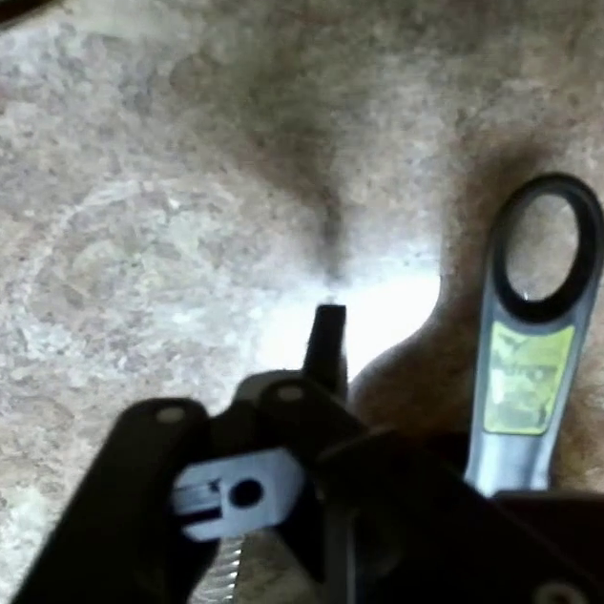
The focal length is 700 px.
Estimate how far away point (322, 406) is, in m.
0.115
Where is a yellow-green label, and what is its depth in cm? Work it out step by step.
Position in the image: (526, 354)
Endpoints: (488, 375), (560, 382)
Span in pixels = √((560 − 488)² + (382 − 375)²) = 72 px
Actual span ≈ 1.5 cm
Distance = focal length × actual span ÷ span in pixels = 700 × 1.5 ÷ 72 = 14.6 cm
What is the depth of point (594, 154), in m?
0.163
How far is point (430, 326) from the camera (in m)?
0.183
